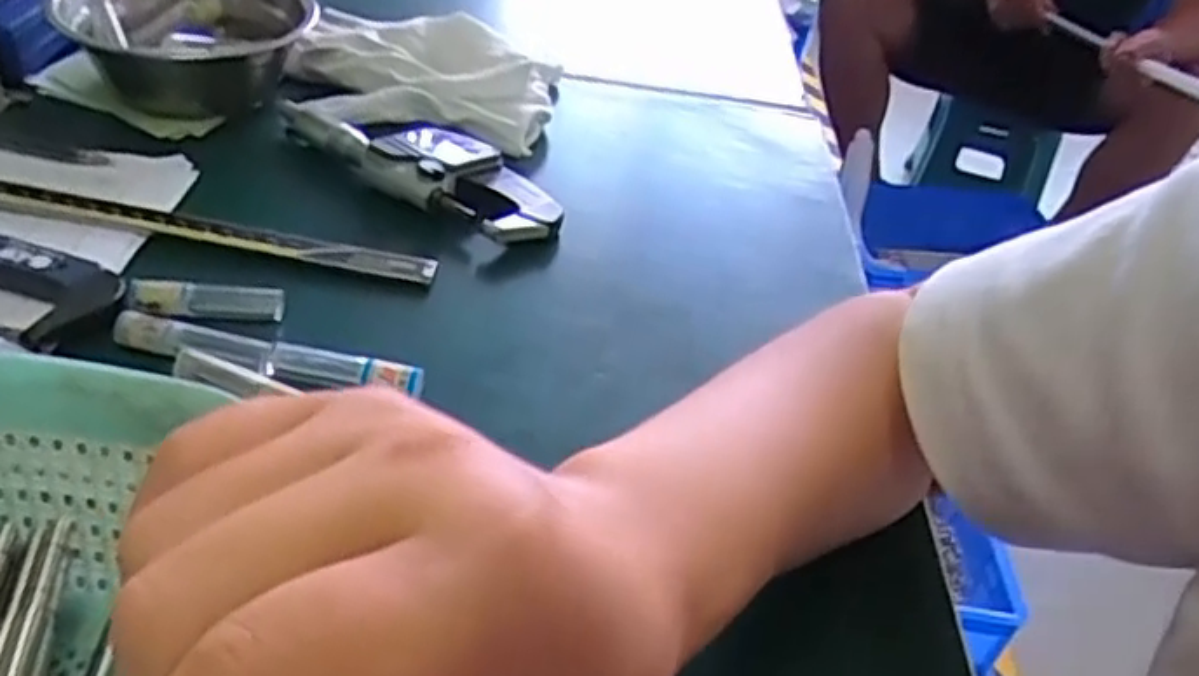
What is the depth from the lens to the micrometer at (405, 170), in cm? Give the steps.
Opposite edges: (278, 101), (562, 224)
True size parallel to the image plane ≈ 15.1 cm
Size in the image = √((562 - 278)² + (224 - 101)²) = 309 px
Focal length ≈ 1010 px
Depth = focal length · true size / size in the image = 1010 · 15.1 / 309 = 49.4 cm
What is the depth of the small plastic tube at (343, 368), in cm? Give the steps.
Opposite edges: (263, 360), (422, 388)
True size parallel to the image plane ≈ 6.0 cm
Size in the image = √((422 - 263)² + (388 - 360)²) = 161 px
Depth = focal length · true size / size in the image = 1010 · 6.0 / 161 = 37.6 cm
